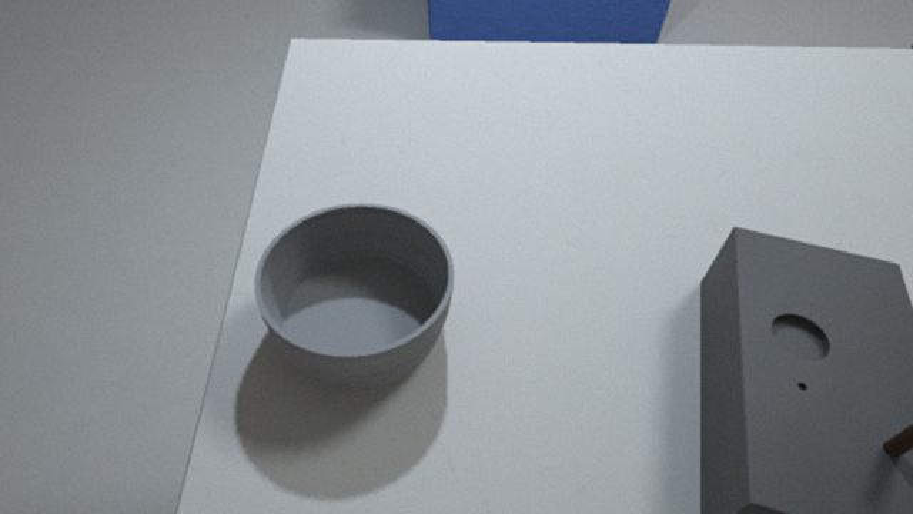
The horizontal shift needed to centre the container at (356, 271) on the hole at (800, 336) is 8.7 in.
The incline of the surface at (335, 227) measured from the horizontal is 85°.
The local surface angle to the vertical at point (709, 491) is 0°.
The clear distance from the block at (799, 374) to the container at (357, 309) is 5.5 in.
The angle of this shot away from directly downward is 41°.
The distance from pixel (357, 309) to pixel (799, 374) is 8.9 in.
